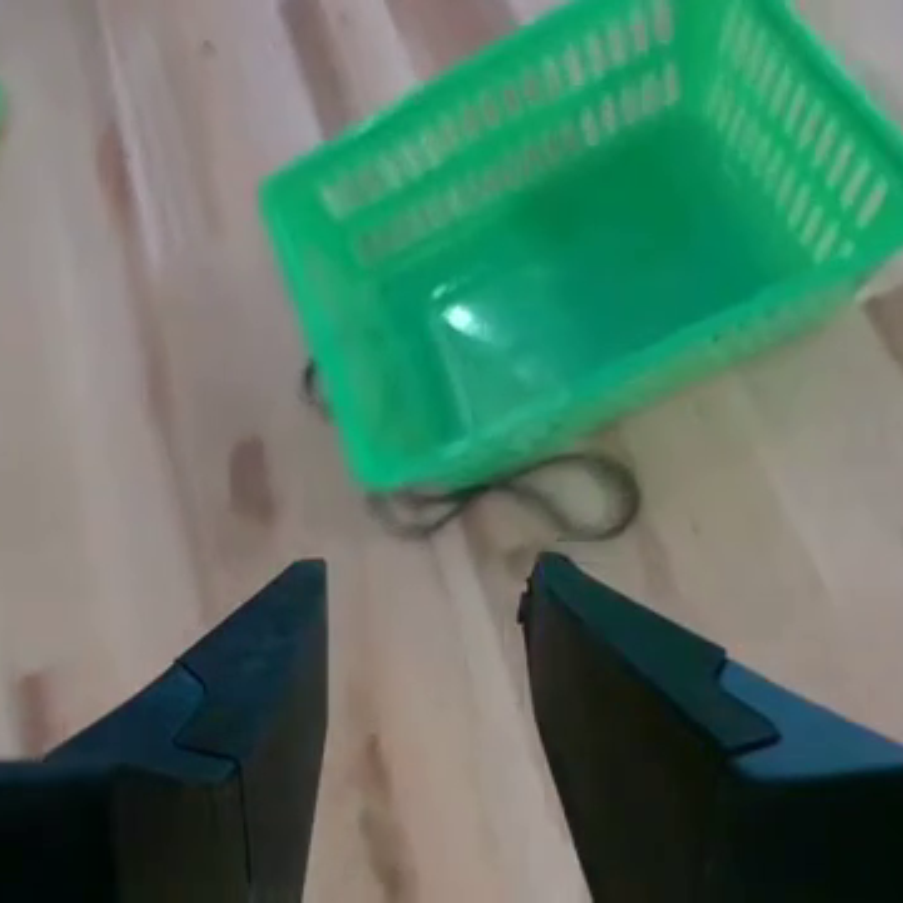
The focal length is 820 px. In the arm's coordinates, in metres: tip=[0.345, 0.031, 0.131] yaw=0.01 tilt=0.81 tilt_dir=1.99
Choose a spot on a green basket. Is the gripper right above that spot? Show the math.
Green basket: pixel (635, 196)
Spot straight below the gripper: (589, 685)
Gap right in the picture ≈ 0.031 m
Gap up in the picture ≈ 0.153 m
Picture right, in the arm's axes = (cos(yaw), sin(yaw)) = (cos(0.01), sin(0.01)) = (1.000, 0.010)
Picture up, in the arm's axes = (-sin(yaw), cos(yaw)) = (-0.010, 1.000)
Move = gap right × picture right + gap up × picture up = 0.031 × (1.000, 0.010) + 0.153 × (-0.010, 1.000) = (0.029, 0.153) m
New position = tip + move = (0.345, 0.031) + (0.029, 0.153) = (0.374, 0.184) m
Distance to move = √(0.029² + 0.153²) = 0.156 m
Lined up (within 0.02 m)? 0.156 ≥ 0.02, so no
